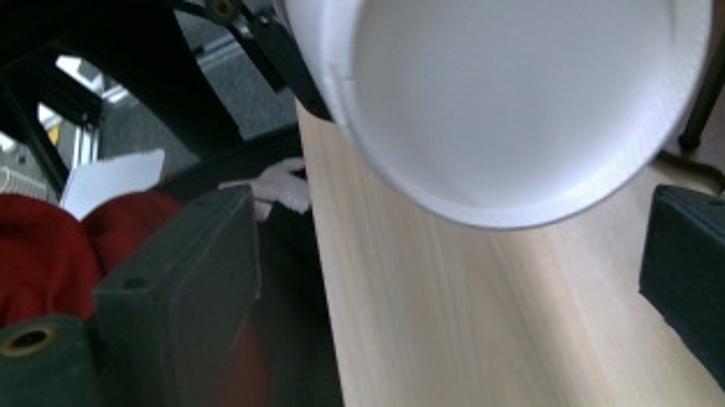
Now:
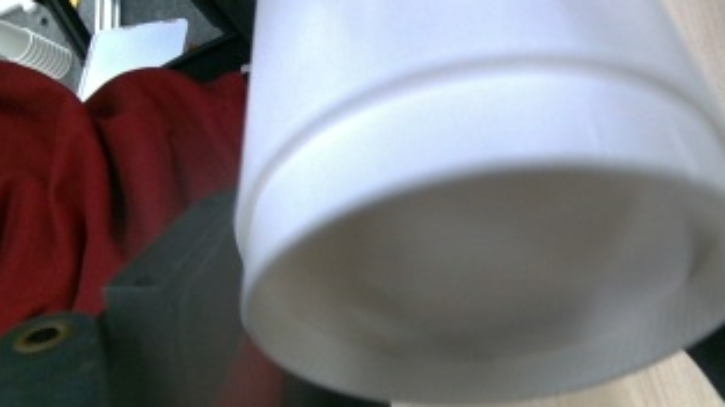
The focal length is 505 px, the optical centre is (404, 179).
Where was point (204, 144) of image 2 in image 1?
hidden
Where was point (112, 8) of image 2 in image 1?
[90, 144]
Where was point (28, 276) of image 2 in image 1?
hidden
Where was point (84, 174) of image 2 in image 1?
[79, 284]
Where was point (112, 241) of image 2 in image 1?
hidden
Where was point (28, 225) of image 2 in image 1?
hidden
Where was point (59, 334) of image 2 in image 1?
on the gripper
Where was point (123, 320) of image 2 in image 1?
on the gripper
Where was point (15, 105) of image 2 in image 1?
[16, 229]
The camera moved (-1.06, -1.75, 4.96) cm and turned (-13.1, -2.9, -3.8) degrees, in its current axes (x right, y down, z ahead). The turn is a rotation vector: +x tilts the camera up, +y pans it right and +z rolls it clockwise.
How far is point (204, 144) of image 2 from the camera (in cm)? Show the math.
Match in image 1: hidden, so can't triangulate
Depth: about 31.0 cm
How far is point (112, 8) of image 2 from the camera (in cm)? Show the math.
Match in image 1: (90, 144)
Lens distortion: small
Corrected for the turn = (90, 144) rotated by (13.1, 2.9, 3.8) degrees = (118, 6)
Disparity in x = 118 - 112 = 6 px, too small to triangulate
Depth: about 141.3 cm
